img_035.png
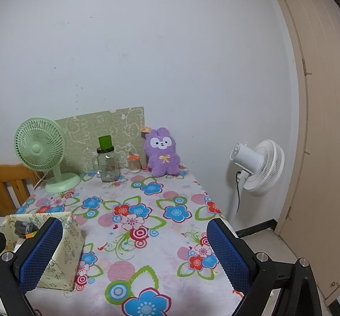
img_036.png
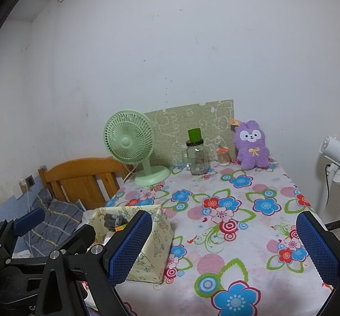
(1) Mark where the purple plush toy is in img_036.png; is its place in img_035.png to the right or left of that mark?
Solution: left
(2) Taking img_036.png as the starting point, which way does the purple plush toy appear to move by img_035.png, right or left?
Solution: left
